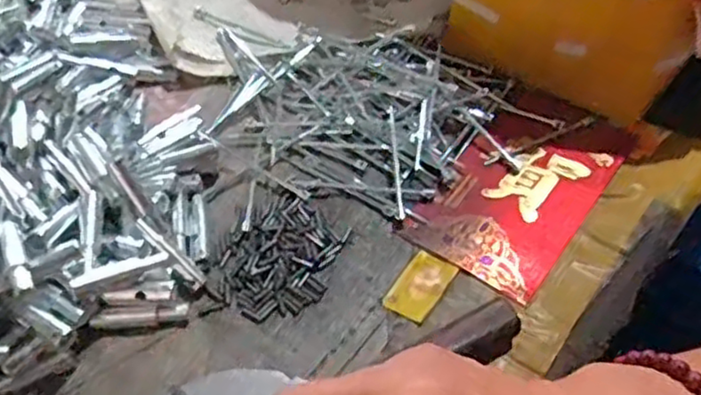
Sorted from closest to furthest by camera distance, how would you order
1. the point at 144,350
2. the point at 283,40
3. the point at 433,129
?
the point at 144,350 < the point at 433,129 < the point at 283,40

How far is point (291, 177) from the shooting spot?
1.389 ft

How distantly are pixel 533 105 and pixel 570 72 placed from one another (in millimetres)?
40

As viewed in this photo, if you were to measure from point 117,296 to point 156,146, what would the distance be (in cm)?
11.2

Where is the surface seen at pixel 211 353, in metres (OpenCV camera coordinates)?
(-0.071, 0.079, 0.343)

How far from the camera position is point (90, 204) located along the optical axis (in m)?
0.367

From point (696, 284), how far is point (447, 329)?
483 mm

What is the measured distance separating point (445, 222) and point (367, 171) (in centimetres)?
6.2

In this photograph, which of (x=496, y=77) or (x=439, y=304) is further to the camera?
(x=496, y=77)

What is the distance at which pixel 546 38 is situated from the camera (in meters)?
0.450

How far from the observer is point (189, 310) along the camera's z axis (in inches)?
14.06

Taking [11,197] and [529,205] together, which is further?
[529,205]

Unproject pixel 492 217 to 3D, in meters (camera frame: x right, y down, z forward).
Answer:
(0.085, 0.012, 0.403)

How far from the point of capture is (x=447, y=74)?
18.63 inches

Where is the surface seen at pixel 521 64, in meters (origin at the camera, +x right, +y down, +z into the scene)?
(0.121, -0.094, 0.477)

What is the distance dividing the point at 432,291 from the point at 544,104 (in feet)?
0.635

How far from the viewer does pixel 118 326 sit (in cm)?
34.7

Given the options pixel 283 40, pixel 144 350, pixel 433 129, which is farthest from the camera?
pixel 283 40

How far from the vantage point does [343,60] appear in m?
0.476

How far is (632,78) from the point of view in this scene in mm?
450

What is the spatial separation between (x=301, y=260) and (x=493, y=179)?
0.135 m

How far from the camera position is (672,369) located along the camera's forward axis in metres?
0.276
